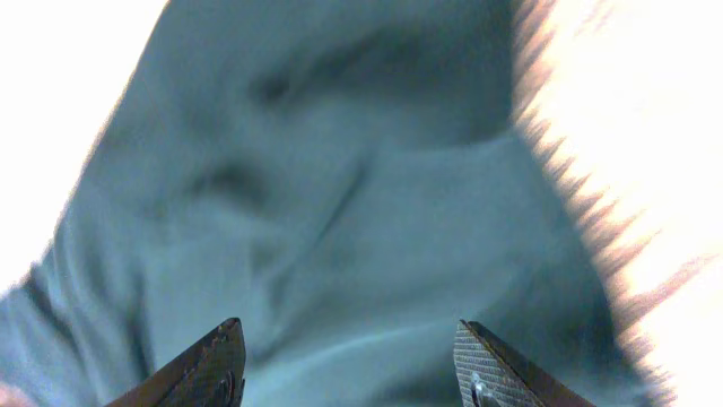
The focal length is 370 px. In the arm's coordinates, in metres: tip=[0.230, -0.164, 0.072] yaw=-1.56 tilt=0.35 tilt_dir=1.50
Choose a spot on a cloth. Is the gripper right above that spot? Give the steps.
Cloth: pixel (314, 198)
Spot straight below the gripper: (422, 211)
Gap right in the image ≈ -0.055 m
Gap up in the image ≈ 0.000 m
Image right, in the arm's axes = (cos(yaw), sin(yaw)) = (cos(-1.56), sin(-1.56)) = (0.011, -1.000)
Image up, in the arm's axes = (-sin(yaw), cos(yaw)) = (1.000, 0.011)
Move = gap right · image right + gap up · image up = -0.055 · (0.011, -1.000) + 0.000 · (1.000, 0.011) = (-0.001, 0.055) m
Target = tip + move = (0.230, -0.164) + (-0.001, 0.055) = (0.229, -0.109) m
Length of the move = √((-0.001)² + 0.055²) = 0.055 m
Lined up (within 0.02 m)? 0.055 ≥ 0.02, so no
